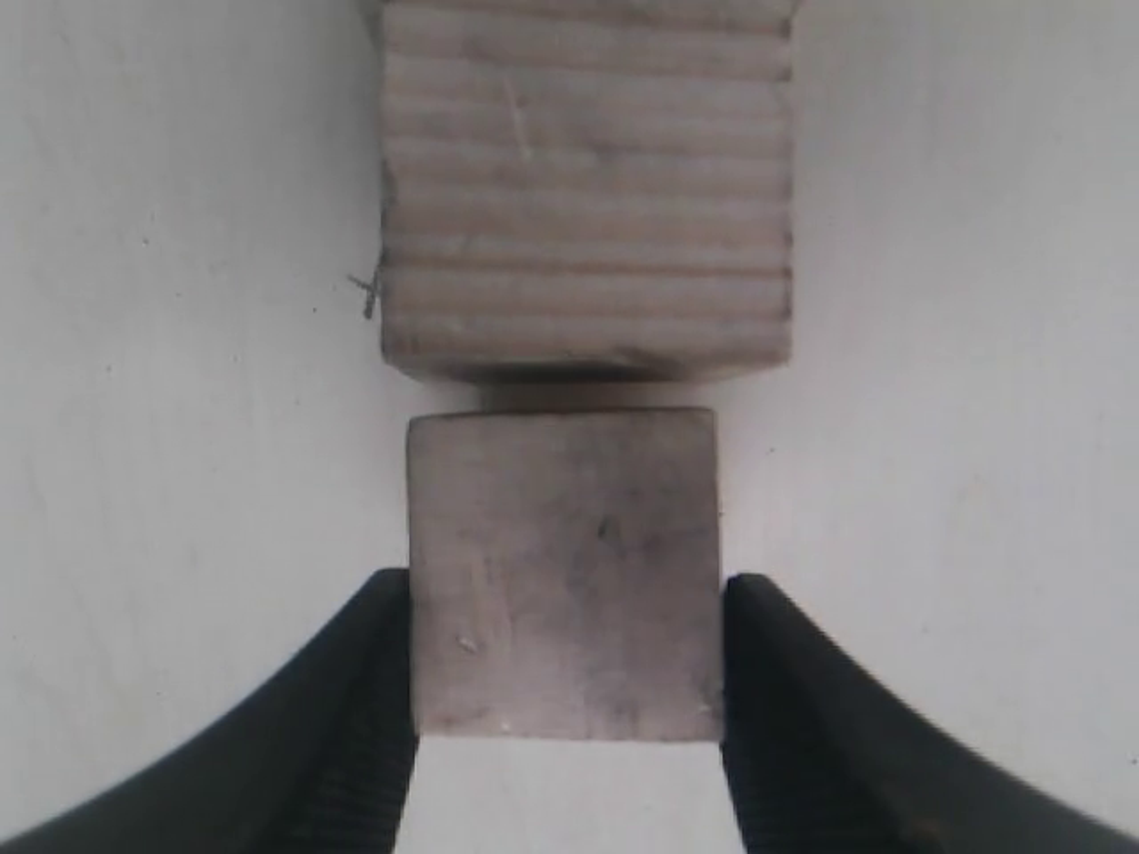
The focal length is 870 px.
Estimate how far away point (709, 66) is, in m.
0.11
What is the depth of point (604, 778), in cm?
15.2
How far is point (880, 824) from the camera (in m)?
0.07
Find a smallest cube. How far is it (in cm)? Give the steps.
Pixel: (566, 525)
Edges: (561, 413), (569, 737)
Apparent span = sqrt((569 - 561)**2 + (737 - 413)**2) = 324 px
Actual span ~ 3.9 cm
Distance from the camera = focal length * actual span / apparent span = 870 * 3.9 / 324 = 10.5 cm
